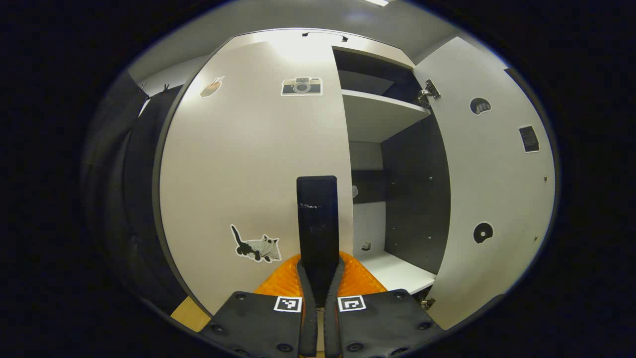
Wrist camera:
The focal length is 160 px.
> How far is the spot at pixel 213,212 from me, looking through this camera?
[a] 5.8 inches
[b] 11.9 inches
[a]
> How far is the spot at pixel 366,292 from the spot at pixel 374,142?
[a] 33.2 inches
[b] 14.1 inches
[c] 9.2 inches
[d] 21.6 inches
[d]
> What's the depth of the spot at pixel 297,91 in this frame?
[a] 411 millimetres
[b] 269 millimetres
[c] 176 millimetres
[c]
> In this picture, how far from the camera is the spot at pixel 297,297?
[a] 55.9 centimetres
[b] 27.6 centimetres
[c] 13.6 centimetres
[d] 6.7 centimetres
[d]
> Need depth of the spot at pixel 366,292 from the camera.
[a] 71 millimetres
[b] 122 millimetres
[a]
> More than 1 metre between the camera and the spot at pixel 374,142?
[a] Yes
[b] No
[b]
